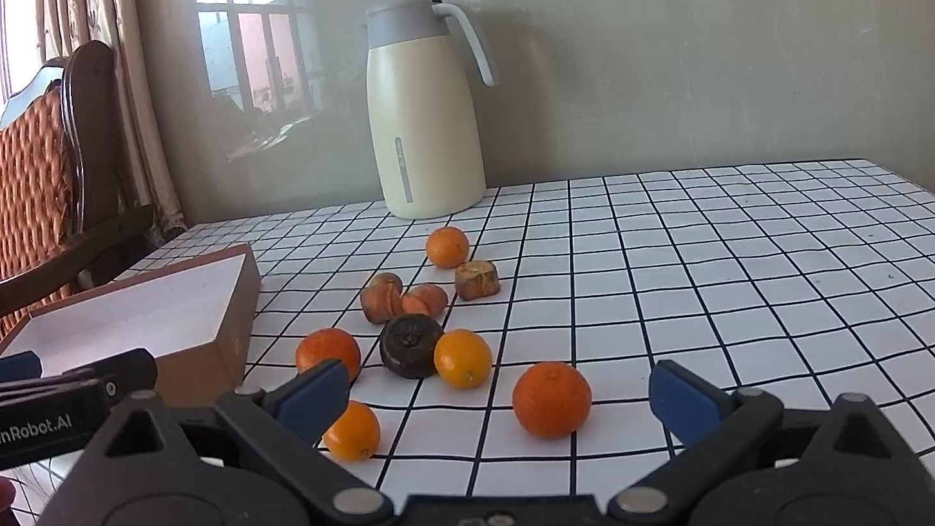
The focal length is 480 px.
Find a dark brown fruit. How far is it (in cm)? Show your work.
Pixel: (408, 337)
Edge pixels: (403, 377), (415, 313)
Apparent size = √((415 − 403)² + (377 − 313)²) = 65 px
Real size ≈ 4.1 cm
Depth = focal length × real size ÷ apparent size = 480 × 4.1 ÷ 65 = 30.3 cm
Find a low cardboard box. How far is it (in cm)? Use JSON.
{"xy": [189, 311], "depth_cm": 41.3}
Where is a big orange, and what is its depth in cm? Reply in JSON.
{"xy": [328, 343], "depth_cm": 28.0}
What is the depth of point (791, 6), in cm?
53.4
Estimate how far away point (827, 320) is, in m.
0.266
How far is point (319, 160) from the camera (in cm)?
71.2
